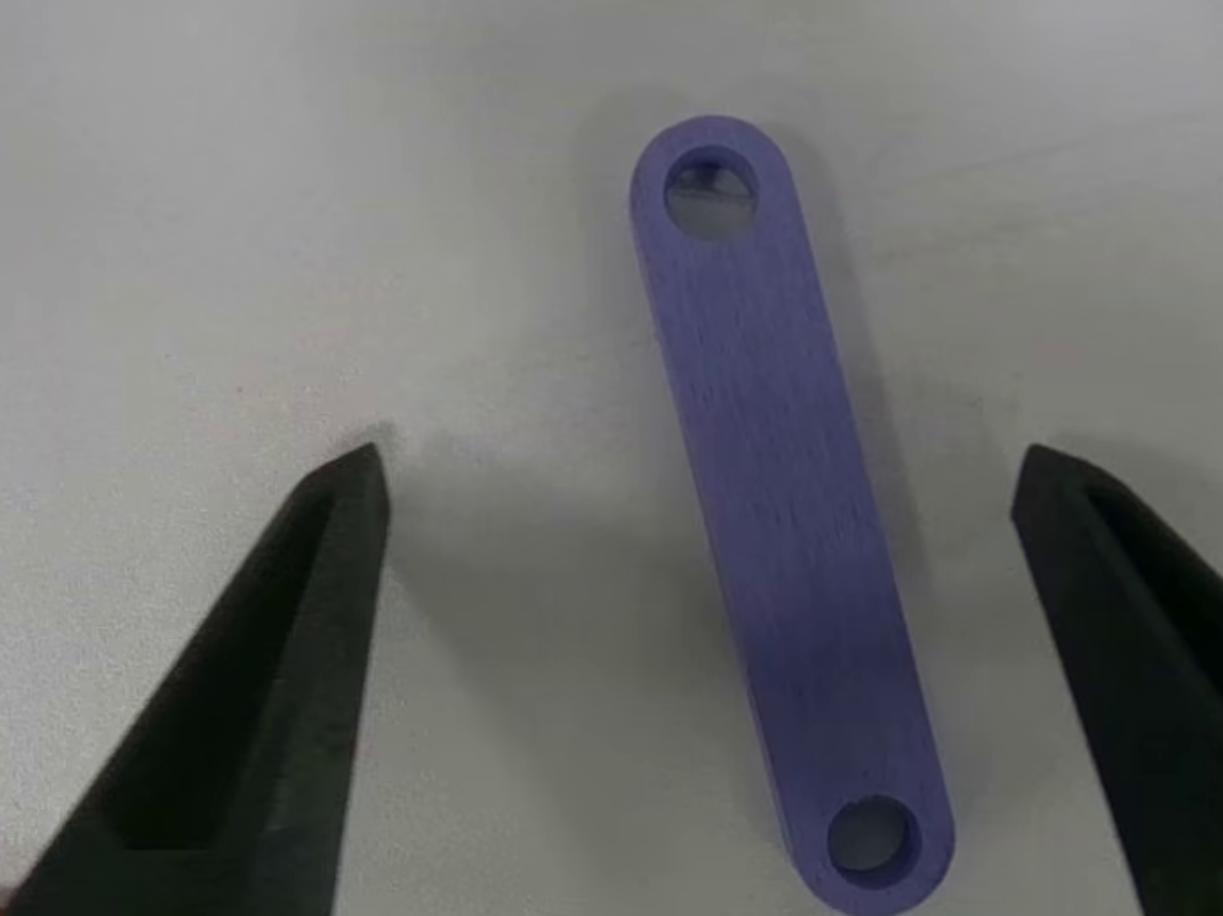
Estimate the purple strip located at <792, 512>'s real width, not how big it looks in the image. ~1.9 cm
Tell me the distance from the camera to the purple strip located at <792, 512>. ~12.4 cm
how long the purple strip located at <792, 512> is? ~8.8 cm
